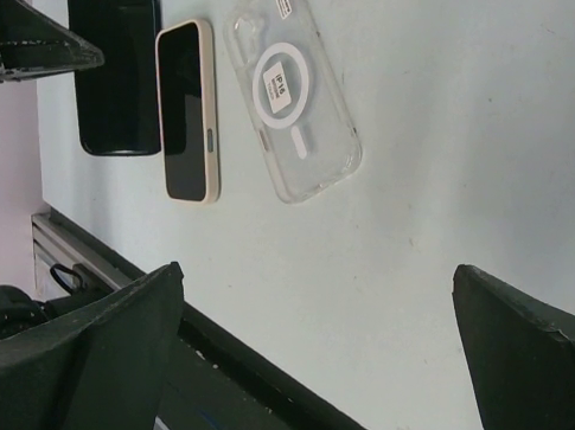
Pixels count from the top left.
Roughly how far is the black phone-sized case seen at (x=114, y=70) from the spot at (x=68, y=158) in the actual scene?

Somewhere around 10.6 inches.

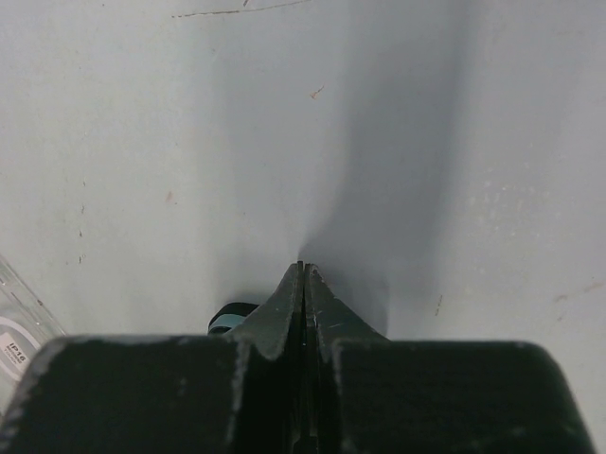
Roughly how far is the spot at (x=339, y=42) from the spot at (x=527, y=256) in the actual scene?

Somewhere around 3.7 inches.

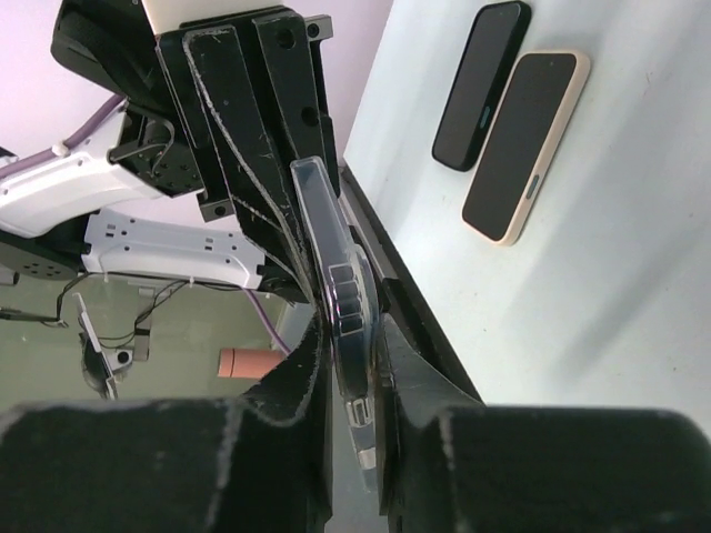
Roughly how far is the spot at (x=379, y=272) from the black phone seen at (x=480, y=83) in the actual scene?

Somewhere around 10.3 inches.

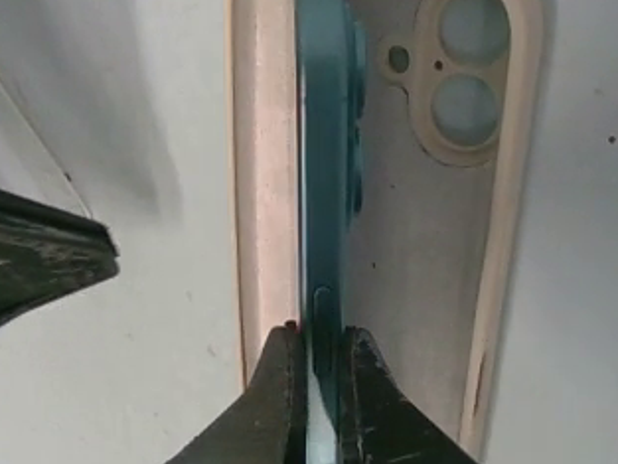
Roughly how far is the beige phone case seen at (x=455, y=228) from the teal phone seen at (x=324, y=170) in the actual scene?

Somewhere around 2.7 inches.

